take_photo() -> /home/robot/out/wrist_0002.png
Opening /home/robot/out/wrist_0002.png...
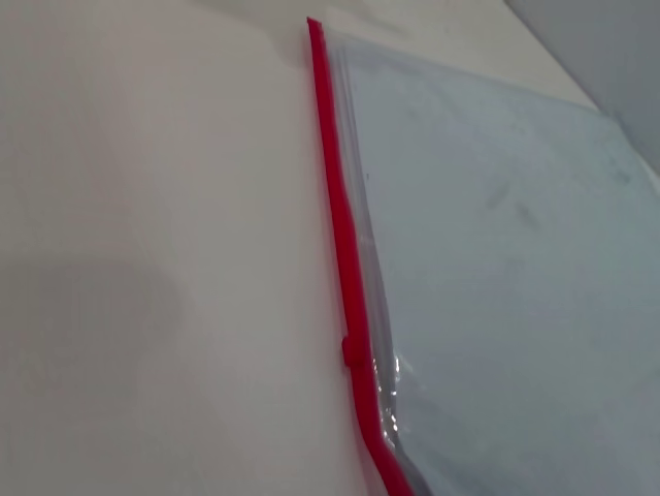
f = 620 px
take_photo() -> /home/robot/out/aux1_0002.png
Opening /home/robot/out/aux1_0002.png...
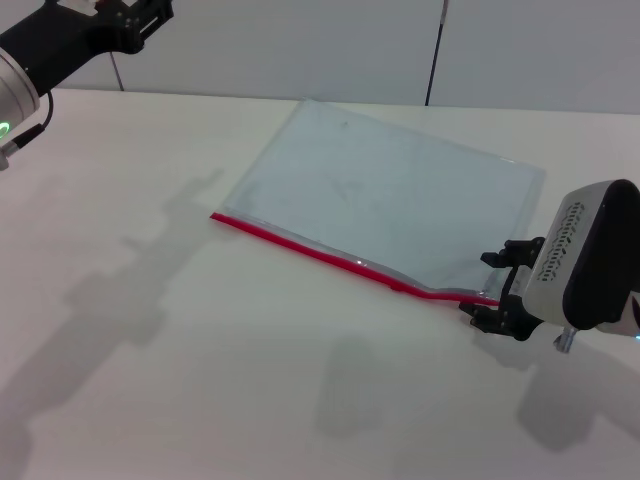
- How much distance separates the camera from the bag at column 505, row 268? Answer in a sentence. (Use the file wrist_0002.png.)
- The distance from the camera to the bag at column 505, row 268 is 29.5 centimetres.
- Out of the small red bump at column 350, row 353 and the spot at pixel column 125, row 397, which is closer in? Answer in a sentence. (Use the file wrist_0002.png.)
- The small red bump at column 350, row 353 and the spot at pixel column 125, row 397 differ in depth, and the closer of them is the spot at pixel column 125, row 397.
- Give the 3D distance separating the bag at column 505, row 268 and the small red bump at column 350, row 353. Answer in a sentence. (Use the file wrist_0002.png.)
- The Euclidean distance from the bag at column 505, row 268 to the small red bump at column 350, row 353 measures 10.2 centimetres.
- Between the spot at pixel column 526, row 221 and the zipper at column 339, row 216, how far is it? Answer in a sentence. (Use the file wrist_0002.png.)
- The distance separating the zipper at column 339, row 216 and the spot at pixel column 526, row 221 is roughly 11.0 centimetres.
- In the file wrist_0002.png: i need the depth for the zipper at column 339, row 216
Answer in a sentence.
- The distance between the lens and the zipper at column 339, row 216 is 27.1 centimetres.
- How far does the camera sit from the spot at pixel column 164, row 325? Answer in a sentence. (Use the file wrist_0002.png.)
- Seen from the camera, the spot at pixel column 164, row 325 lies at a depth of 21.1 centimetres.
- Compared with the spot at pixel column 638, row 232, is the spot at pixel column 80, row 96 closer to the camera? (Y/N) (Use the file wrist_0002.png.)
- Y
